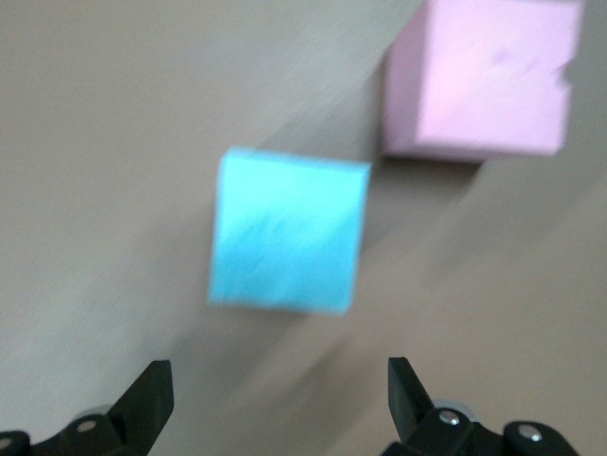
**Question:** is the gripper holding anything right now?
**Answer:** no, the gripper's fingers are open and empty.

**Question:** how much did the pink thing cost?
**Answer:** i can't tell its price from a photo.

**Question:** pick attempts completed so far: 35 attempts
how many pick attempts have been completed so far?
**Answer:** 35 attempts have been completed so far.

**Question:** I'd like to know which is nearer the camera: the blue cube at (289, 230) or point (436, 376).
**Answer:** It's the blue cube at (289, 230).

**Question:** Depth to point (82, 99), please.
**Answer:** Around 19.3 cm.

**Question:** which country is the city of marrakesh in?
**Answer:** marrakesh is in morocco.

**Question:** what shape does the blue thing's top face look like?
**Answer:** its top face looks roughly square.

